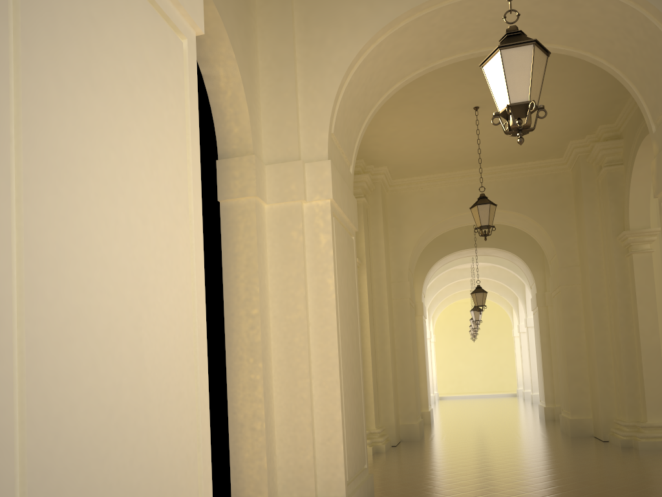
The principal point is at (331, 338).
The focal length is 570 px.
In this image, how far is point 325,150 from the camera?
6115 millimetres

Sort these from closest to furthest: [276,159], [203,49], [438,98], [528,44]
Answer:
[528,44] → [203,49] → [276,159] → [438,98]

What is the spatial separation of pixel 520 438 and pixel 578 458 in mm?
3344

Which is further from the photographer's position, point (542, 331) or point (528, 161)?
point (542, 331)

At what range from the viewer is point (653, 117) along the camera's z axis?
6458 mm

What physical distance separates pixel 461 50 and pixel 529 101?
3.53 m

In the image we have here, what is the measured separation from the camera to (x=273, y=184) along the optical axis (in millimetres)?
6093

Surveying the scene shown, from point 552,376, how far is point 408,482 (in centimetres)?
1062

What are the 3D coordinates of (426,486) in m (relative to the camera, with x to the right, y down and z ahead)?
(1.40, 2.18, 8.33)

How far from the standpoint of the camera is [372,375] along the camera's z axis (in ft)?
41.7

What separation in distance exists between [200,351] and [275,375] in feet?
10.4

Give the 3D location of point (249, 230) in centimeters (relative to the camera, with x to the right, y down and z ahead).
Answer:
(-84, -112, 584)

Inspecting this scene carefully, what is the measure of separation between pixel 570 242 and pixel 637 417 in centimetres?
444

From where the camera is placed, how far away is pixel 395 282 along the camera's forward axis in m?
14.4

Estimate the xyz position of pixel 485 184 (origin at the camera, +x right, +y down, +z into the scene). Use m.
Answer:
(3.84, -3.83, 14.03)

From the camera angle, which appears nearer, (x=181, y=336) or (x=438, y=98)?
(x=181, y=336)

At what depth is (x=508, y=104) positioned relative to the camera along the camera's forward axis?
13.4ft

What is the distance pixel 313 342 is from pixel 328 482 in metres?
1.48

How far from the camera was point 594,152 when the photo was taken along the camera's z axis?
12.0 meters

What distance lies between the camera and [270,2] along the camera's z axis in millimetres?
6257

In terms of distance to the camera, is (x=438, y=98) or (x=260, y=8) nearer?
(x=260, y=8)

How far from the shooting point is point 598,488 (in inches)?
299

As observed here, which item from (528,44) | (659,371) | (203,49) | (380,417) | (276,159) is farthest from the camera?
(380,417)
